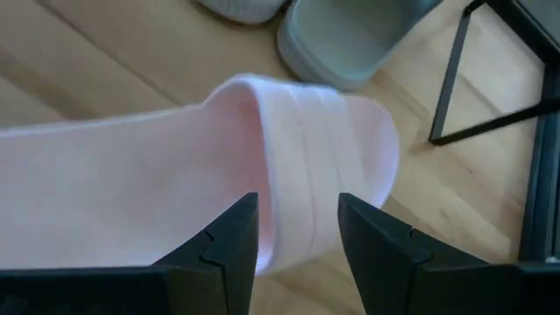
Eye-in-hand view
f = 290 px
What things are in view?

Pale pink curled strip, grey-green container, black frame, gripper fingers, wooden surface

In which direction and by how much should the end effector translate sideways to align with the point at 219,175, in mm? No need to be exact.

42 millimetres left.

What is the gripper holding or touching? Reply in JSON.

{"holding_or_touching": "pale pink curled strip, possibly touching"}

Give the along-axis distance from the fingertip plane to the point at 219,175. Answer in mm. No need to be exact.

About 41 millimetres.

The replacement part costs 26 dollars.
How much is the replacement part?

26 dollars

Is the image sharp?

No, it's blurry

